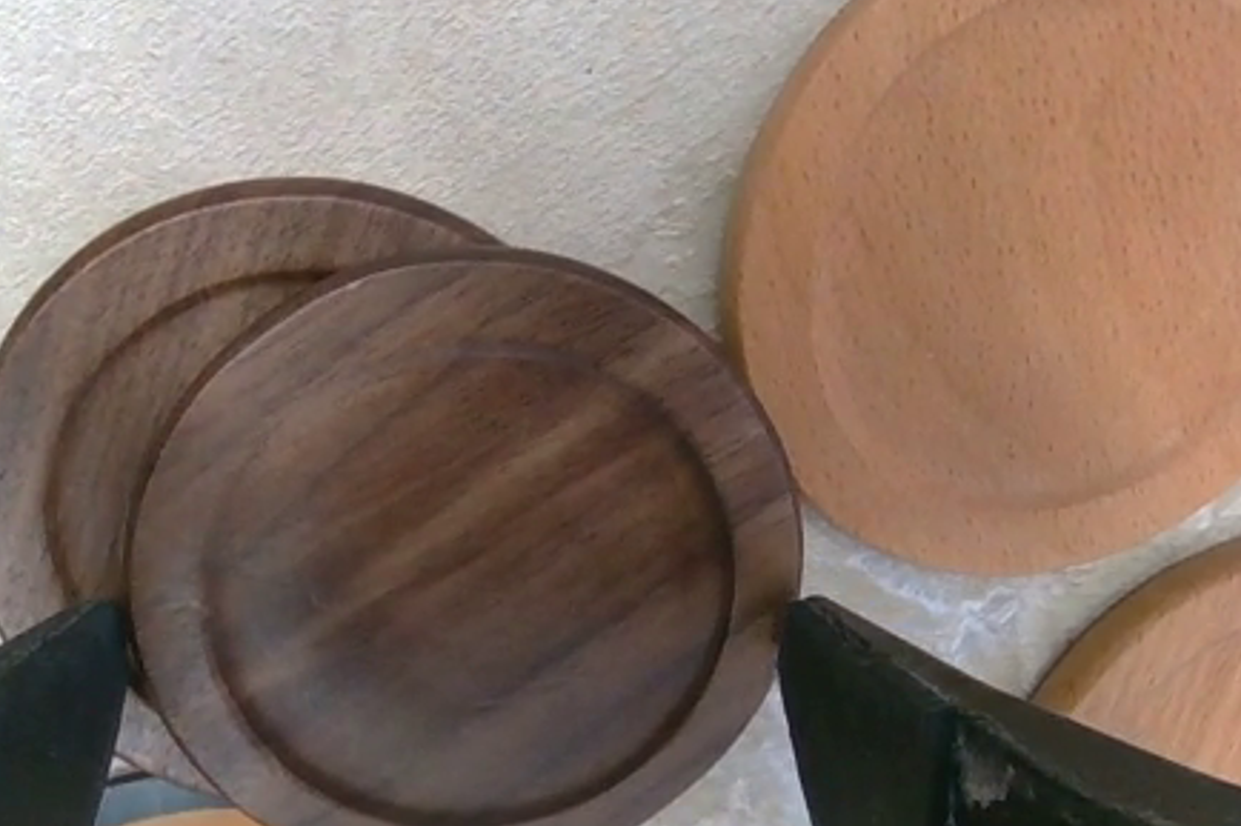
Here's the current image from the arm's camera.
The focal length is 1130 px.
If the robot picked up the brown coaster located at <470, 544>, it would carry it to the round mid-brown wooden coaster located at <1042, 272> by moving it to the right in the frame.
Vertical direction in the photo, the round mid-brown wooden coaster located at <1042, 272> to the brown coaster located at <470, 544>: down.
